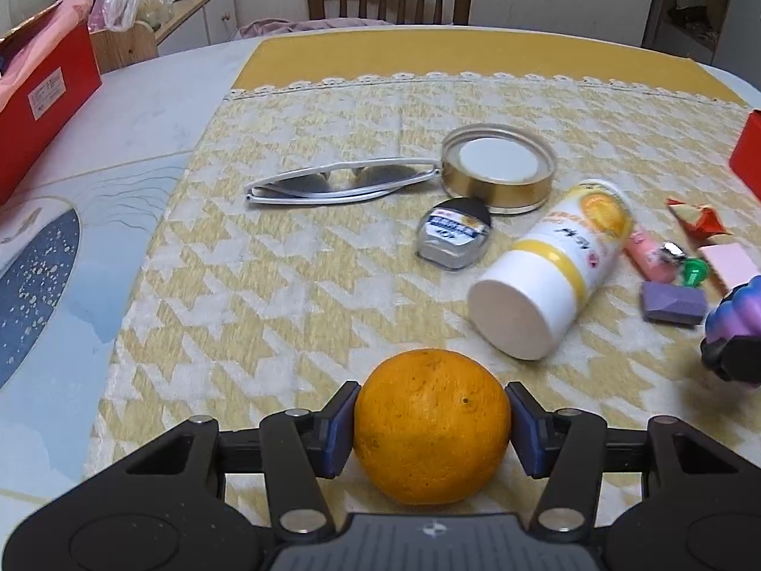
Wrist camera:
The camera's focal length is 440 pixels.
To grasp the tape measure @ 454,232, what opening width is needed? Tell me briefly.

Somewhere near 37 mm.

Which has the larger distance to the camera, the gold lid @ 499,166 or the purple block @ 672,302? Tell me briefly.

I think the gold lid.

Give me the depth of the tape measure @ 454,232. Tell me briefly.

Somewhere near 237 mm.

